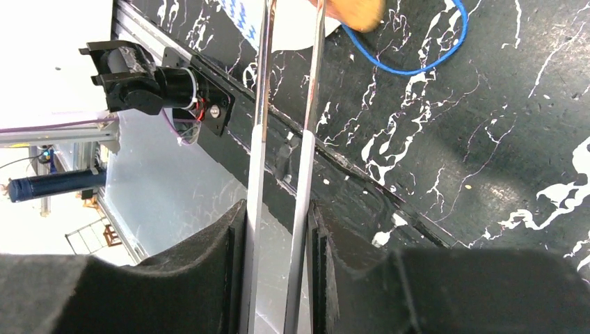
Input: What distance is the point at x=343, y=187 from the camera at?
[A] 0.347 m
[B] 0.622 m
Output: [A] 0.347 m
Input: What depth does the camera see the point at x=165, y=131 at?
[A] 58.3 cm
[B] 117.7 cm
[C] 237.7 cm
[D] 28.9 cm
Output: [A] 58.3 cm
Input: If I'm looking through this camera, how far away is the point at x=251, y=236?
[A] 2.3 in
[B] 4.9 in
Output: [B] 4.9 in
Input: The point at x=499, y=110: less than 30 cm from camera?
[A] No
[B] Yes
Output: [B] Yes
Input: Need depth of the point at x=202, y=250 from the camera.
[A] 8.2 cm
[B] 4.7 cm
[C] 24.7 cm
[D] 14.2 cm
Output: [A] 8.2 cm
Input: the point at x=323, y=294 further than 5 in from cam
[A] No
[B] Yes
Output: [A] No
